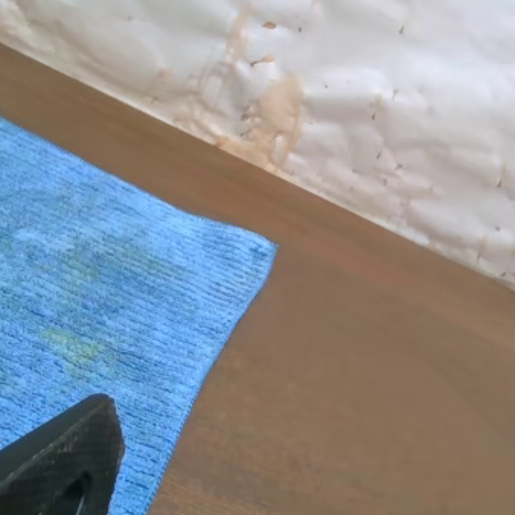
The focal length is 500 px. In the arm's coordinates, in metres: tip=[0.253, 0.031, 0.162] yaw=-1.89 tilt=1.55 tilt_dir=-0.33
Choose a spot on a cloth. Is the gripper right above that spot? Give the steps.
Cloth: pixel (3, 296)
Where the gripper would land: below the picture
Offset right in the picture ≈ -0.144 m
Offset up in the picture ≈ 0.169 m
Picture right, in the arm's axes = (cos(yaw), sin(yaw)) = (cos(-1.89), sin(-1.89)) = (-0.314, -0.949)
Picture up, in the arm's axes = (-sin(yaw), cos(yaw)) = (0.949, -0.314)
Move = offset right × picture right + offset up × picture up = -0.144 × (-0.314, -0.949) + 0.169 × (0.949, -0.314) = (0.206, 0.084) m
Goal = tip + move = (0.253, 0.031) + (0.206, 0.084) = (0.459, 0.115) m
Length of the move = √(0.206² + 0.084²) = 0.222 m
Lined up (within 0.02 m)? 0.222 ≥ 0.02, so no
